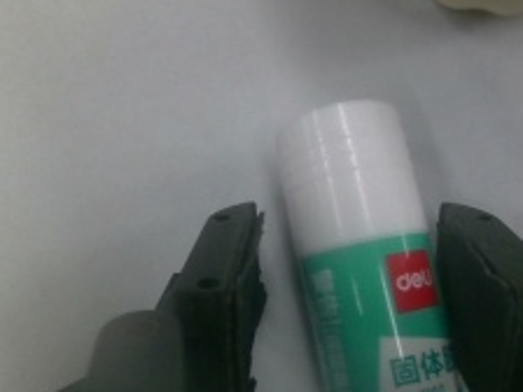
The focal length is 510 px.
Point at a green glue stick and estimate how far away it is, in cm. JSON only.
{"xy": [358, 283], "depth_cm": 8.6}
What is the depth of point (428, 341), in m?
0.08
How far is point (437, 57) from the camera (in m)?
0.12
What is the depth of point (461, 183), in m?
0.11
